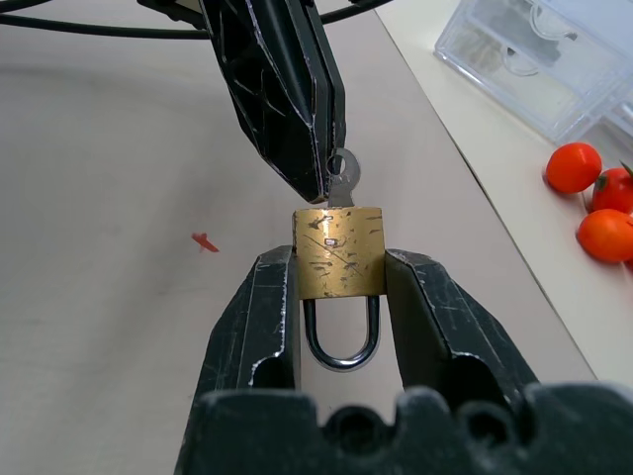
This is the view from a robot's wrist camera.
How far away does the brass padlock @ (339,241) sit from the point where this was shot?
roughly 3.8 inches
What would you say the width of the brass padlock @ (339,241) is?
roughly 0.9 inches
